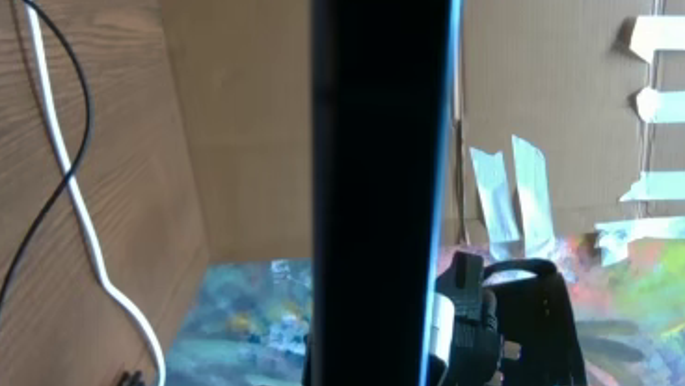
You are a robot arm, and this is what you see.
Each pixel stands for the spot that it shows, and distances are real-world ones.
[INFO] the spot at pixel x=492, y=6 / the spot at pixel x=334, y=334 distance: 92.9 cm.
[INFO] range to the spot at pixel x=598, y=222: 103.1 cm.
[INFO] true distance the spot at pixel x=272, y=319 to the spot at pixel x=598, y=222: 59.7 cm.
[INFO] d(the spot at pixel x=587, y=228, the spot at pixel x=624, y=377): 34.4 cm.
